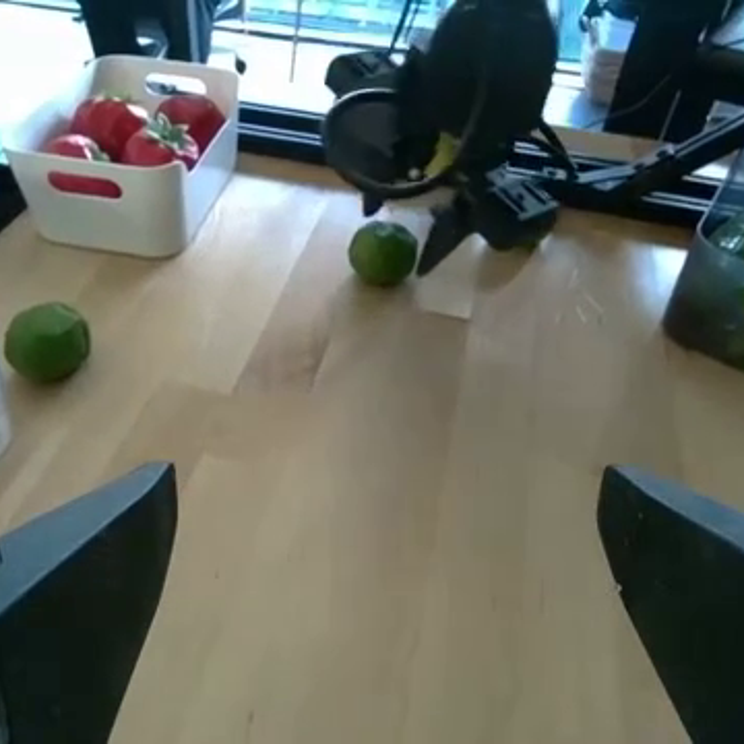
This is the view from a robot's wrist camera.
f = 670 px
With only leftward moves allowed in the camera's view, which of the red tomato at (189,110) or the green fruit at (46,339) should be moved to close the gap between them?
the red tomato
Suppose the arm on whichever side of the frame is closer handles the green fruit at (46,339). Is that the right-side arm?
no
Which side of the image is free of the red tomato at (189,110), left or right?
right
